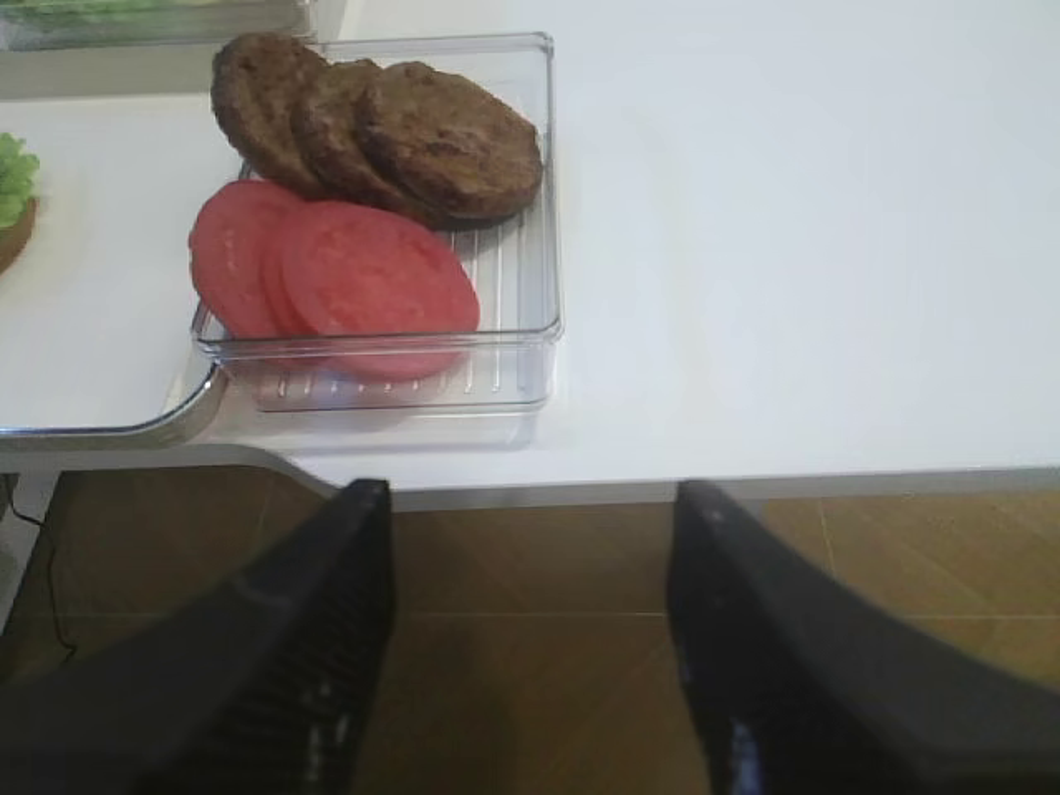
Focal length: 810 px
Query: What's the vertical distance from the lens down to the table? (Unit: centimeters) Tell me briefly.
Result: The camera is at 27.3 cm.
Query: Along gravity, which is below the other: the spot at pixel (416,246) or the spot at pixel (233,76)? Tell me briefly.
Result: The spot at pixel (416,246) is lower.
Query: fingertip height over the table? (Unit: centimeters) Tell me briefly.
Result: The tips are 16.0 cm up.
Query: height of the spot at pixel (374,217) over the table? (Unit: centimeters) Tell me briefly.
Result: Its height is 4.1 cm.
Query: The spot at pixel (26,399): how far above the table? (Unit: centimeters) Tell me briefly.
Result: Its height is 0.0 cm.
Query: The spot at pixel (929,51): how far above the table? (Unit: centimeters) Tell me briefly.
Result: It's 0.0 cm up.
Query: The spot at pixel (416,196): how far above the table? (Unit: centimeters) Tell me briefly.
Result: Its height is 3.5 cm.
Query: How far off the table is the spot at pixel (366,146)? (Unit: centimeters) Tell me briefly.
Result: Its height is 5.4 cm.
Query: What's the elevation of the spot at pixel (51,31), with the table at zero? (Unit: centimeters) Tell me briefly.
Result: It's 3.8 cm up.
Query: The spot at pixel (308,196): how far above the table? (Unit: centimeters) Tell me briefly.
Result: Its height is 4.1 cm.
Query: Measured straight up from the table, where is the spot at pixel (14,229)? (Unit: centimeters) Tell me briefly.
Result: It's 2.1 cm up.
